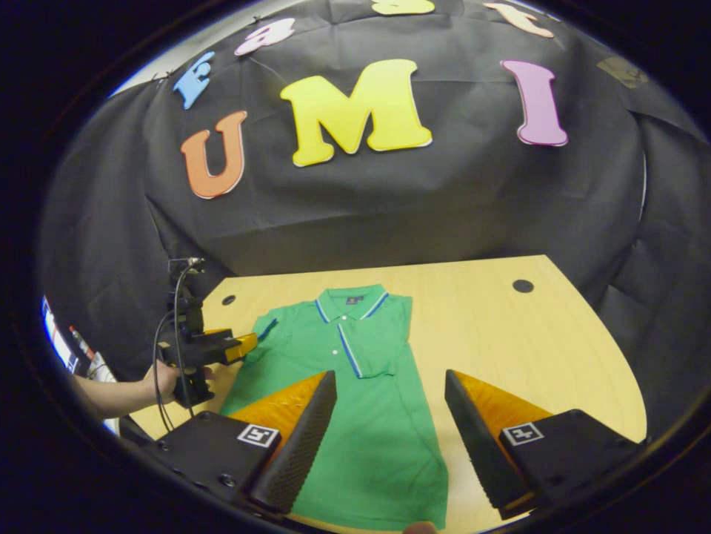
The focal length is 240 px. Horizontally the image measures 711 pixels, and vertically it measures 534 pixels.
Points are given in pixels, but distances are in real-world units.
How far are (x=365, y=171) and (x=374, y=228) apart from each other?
0.556ft

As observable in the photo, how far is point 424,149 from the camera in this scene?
0.469 meters

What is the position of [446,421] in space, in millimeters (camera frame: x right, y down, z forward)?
(121, 254, 254)

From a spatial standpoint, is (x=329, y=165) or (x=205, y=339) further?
(x=329, y=165)

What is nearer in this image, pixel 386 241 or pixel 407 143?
pixel 407 143

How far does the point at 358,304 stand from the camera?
55.3 cm

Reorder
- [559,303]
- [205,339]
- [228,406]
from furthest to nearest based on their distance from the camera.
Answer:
[559,303]
[228,406]
[205,339]

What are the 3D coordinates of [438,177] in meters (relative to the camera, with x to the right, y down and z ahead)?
(0.189, -0.241, 0.497)

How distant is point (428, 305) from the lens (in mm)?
494

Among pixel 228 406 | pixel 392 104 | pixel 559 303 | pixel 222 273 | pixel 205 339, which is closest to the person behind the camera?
pixel 205 339

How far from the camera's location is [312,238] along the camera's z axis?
66.8 centimetres

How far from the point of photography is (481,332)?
38.6cm

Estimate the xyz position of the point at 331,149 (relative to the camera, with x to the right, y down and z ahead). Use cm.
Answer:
(-6.9, -32.7, 51.8)

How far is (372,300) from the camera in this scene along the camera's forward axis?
553 mm

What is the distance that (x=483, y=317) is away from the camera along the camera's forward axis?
1.372ft

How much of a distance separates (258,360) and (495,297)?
0.543 meters

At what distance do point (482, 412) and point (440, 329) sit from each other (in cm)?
36.6

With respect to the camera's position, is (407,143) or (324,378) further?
(407,143)

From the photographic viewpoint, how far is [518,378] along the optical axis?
0.892 ft

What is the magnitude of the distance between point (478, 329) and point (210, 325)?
2.278 ft

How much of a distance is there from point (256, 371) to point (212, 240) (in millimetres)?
564

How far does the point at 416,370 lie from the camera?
352 mm

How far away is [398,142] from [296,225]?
372 millimetres
